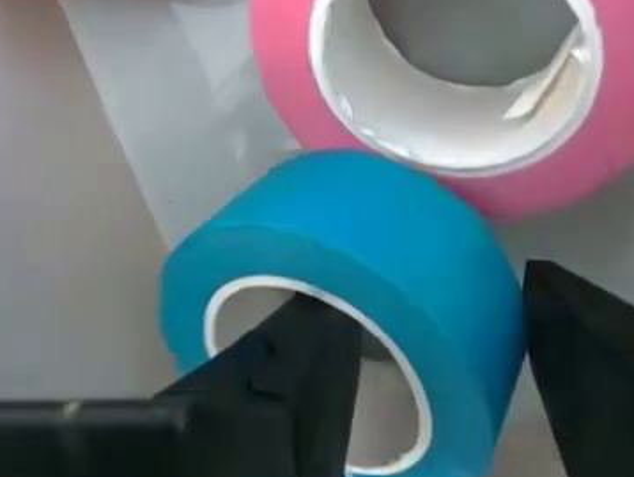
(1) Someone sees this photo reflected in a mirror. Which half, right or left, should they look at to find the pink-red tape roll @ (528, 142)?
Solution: left
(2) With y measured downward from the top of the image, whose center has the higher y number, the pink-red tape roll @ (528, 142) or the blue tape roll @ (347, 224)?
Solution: the blue tape roll
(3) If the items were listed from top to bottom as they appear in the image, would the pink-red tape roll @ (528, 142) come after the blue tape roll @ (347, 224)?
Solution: no
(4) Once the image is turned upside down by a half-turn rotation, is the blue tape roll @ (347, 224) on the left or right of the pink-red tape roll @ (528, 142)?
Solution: right
